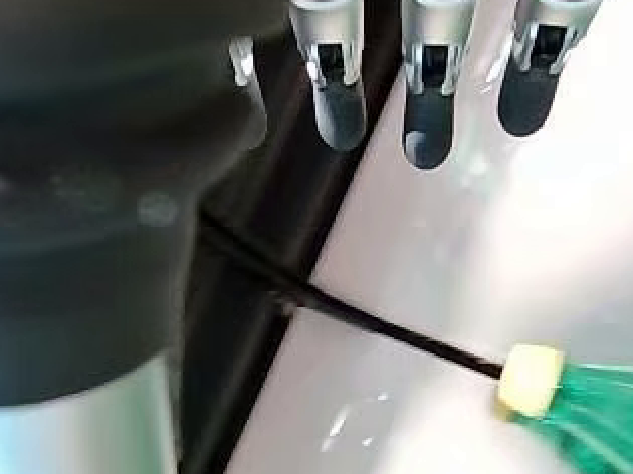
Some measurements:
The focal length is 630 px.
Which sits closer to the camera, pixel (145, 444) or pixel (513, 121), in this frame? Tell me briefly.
Pixel (145, 444), it seems.
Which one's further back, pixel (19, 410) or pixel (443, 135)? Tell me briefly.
Pixel (443, 135), I'd say.
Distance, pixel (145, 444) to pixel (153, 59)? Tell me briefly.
roughly 1.8 in
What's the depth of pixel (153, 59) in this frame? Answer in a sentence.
I'd say 2.2 in.
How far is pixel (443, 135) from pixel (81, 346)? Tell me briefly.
Somewhere around 6.0 in.
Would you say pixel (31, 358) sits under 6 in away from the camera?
yes
